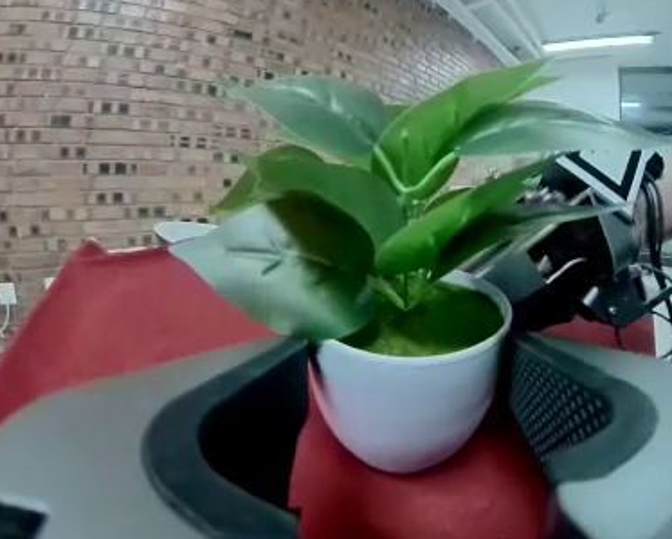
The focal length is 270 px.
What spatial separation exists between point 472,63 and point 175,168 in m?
3.15

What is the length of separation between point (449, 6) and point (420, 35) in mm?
692

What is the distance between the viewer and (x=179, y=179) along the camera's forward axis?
1357mm

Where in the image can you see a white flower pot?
(408, 393)

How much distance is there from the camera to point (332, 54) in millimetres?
1511

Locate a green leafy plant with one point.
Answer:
[395,206]

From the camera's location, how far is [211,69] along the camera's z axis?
1.22 m

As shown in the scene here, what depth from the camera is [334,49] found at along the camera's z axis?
149.9cm

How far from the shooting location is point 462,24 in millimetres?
1999

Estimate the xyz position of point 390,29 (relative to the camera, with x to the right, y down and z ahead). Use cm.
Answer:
(32.8, -191.2, 163.7)

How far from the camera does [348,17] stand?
144.6cm

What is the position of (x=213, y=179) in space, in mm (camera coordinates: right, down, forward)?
(-688, -462, 1450)

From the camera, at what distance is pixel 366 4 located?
1465 mm

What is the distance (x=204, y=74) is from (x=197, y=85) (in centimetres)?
7.1

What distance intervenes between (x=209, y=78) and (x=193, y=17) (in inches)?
14.01

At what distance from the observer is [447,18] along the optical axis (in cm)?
187.9
